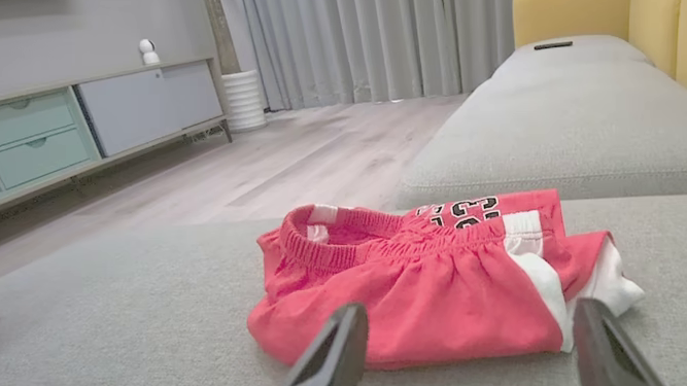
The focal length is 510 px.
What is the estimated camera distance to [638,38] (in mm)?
2092

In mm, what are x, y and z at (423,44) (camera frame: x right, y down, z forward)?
(608, -1095, 3948)

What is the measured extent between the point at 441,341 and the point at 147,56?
3.487 m

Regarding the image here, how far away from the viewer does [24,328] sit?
17.34 inches

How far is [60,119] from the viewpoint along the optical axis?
2.462 meters

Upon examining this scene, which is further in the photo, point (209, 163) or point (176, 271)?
point (209, 163)

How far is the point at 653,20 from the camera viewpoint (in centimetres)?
174.0

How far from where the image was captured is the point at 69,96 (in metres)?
2.508

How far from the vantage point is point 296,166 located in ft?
8.394

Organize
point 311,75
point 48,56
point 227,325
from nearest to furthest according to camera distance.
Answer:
point 227,325, point 48,56, point 311,75

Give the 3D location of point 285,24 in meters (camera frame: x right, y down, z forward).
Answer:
(-0.402, -1.265, 4.309)

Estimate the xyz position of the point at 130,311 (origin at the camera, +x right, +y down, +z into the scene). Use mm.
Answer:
(-159, 92, 419)

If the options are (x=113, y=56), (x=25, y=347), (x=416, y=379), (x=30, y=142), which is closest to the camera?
(x=416, y=379)

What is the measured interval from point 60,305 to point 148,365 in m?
0.170

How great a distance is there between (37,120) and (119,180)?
62.7 centimetres

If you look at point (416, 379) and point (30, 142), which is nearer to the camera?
point (416, 379)

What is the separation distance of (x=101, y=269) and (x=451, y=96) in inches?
138.77

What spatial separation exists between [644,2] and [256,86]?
8.363 ft

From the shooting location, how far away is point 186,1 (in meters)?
3.804

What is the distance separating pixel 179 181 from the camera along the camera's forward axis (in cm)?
268.3

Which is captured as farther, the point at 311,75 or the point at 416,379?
the point at 311,75

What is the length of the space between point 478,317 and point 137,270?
1.217 feet

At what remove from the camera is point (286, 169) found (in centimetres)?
255.3
